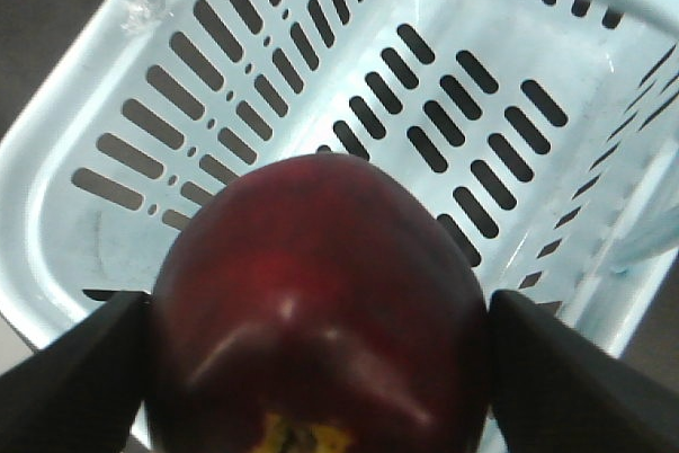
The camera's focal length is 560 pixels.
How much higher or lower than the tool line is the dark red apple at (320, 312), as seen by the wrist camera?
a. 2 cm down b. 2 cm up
b. 2 cm up
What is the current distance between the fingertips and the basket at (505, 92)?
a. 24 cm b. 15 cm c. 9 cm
a. 24 cm
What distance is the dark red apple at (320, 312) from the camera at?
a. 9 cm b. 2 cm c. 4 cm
a. 9 cm
